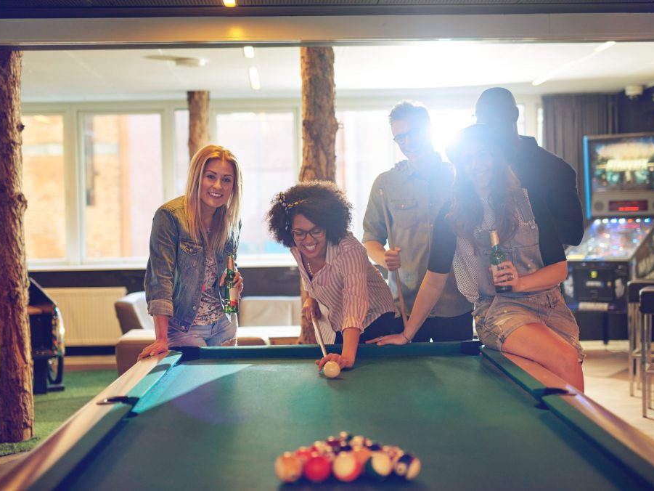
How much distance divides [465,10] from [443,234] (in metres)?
1.32

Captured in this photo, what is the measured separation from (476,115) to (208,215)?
131 cm

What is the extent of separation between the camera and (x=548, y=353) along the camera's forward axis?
2366mm

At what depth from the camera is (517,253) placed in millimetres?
2603

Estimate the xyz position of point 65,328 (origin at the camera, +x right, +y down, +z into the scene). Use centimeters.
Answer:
(-282, 90, 760)

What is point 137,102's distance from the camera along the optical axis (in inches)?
311

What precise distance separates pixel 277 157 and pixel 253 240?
100 centimetres

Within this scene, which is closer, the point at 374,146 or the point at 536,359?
the point at 536,359

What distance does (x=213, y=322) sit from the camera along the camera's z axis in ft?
9.82

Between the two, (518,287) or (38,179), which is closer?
(518,287)

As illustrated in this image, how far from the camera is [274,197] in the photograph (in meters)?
2.78

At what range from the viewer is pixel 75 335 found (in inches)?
299

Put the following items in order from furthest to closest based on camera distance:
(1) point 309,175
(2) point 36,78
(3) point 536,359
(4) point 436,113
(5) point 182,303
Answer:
(4) point 436,113 > (2) point 36,78 > (1) point 309,175 > (5) point 182,303 > (3) point 536,359

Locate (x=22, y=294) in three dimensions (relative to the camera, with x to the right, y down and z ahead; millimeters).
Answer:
(-1860, 300, 4306)

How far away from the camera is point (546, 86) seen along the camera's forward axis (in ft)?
23.7

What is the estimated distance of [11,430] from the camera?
4279 millimetres

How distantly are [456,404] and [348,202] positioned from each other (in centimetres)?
109

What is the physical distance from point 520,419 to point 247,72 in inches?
207

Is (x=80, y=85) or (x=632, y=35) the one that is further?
(x=80, y=85)

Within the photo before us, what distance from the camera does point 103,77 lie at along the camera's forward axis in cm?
659

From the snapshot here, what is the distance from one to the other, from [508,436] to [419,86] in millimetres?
6216

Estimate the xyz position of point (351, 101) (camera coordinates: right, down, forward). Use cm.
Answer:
(28, -161, 782)

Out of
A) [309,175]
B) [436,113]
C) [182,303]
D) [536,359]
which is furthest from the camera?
[436,113]
